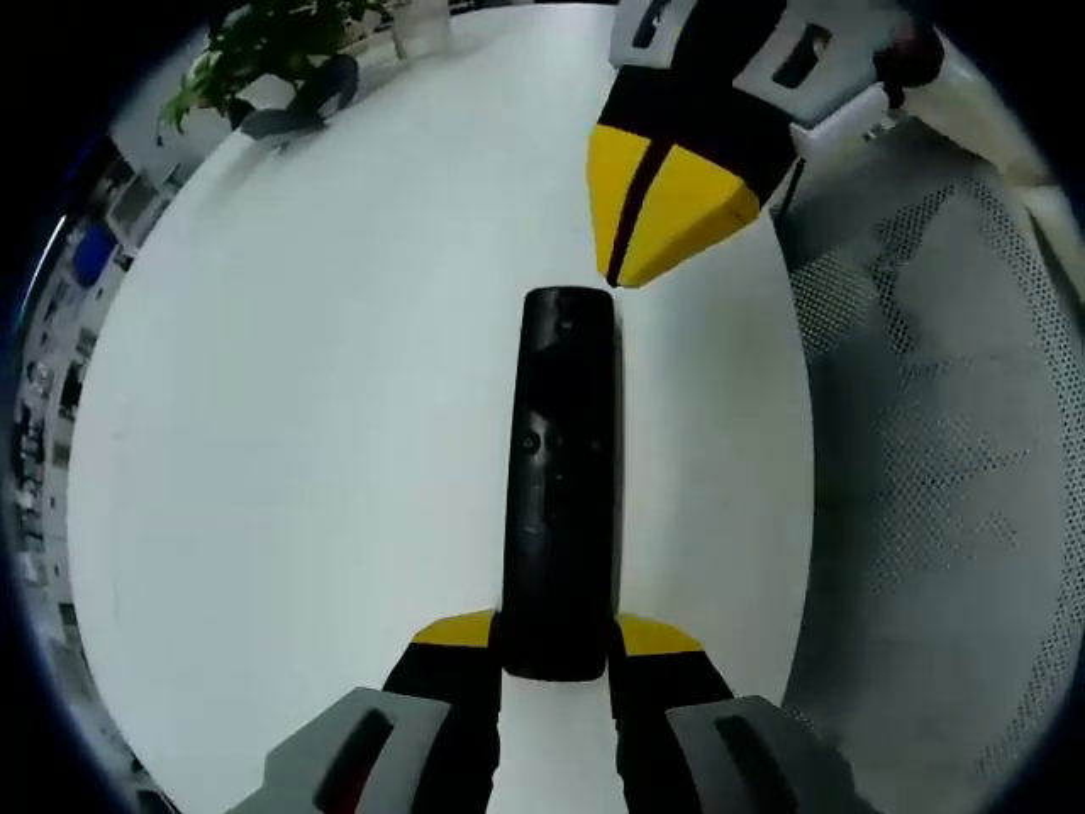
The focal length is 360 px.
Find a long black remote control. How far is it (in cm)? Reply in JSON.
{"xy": [555, 619], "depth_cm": 11.6}
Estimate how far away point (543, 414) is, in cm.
13.4
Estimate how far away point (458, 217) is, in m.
0.171
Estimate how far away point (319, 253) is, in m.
0.171
